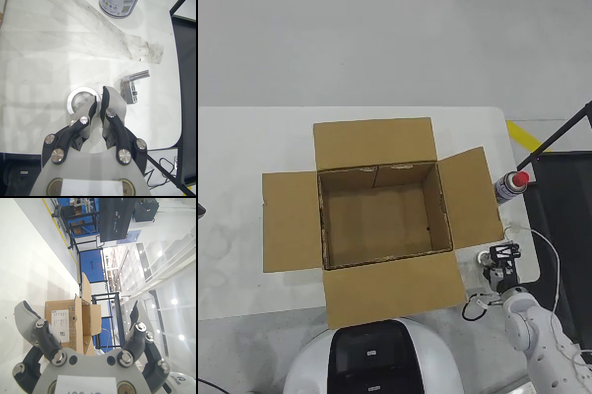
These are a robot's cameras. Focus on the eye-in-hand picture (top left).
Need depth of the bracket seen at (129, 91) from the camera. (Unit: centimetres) 12.4cm
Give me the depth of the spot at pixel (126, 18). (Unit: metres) 0.149m
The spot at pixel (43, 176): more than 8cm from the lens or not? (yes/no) no
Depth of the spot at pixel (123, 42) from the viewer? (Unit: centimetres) 14.7cm
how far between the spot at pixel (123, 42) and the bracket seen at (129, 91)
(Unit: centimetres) 8.8cm
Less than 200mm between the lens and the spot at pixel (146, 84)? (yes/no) yes
